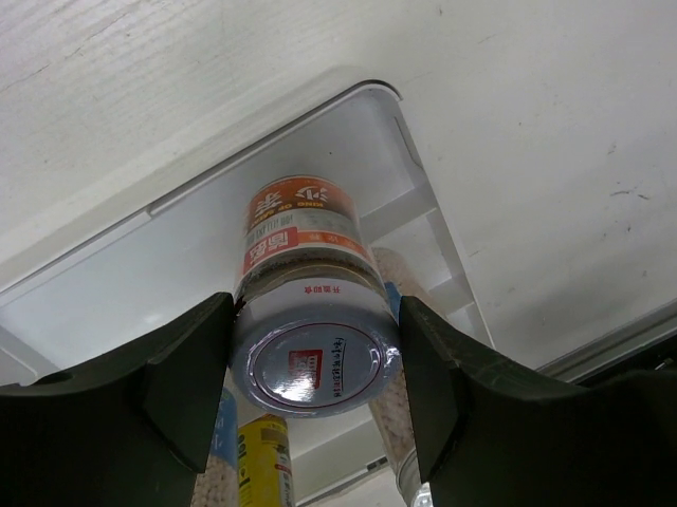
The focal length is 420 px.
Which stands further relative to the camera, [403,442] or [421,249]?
[421,249]

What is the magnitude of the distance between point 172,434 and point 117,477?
0.071 ft

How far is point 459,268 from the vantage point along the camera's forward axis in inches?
10.61

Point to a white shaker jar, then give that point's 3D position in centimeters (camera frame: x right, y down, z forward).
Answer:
[309, 306], at (-0.6, 1.5, 12.8)

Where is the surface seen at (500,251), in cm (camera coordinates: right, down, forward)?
(12.5, -0.4, 30.4)

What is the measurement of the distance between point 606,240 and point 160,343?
33.9cm

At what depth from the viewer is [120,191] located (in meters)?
0.23

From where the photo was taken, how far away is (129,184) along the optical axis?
23.0 centimetres

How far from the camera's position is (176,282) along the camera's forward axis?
0.26 m

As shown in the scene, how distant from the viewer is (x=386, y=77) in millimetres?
229

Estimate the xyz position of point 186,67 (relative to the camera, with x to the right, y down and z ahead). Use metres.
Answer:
(-0.072, -0.096, 0.208)

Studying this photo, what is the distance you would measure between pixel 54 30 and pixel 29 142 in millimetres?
57

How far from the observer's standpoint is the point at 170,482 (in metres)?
0.09

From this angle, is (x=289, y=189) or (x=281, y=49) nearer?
(x=289, y=189)

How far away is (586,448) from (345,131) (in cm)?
21.1

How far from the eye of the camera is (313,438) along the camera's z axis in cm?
36.1

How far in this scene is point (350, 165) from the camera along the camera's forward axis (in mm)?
244

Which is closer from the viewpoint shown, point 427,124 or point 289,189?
point 289,189

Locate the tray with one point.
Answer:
(383, 95)
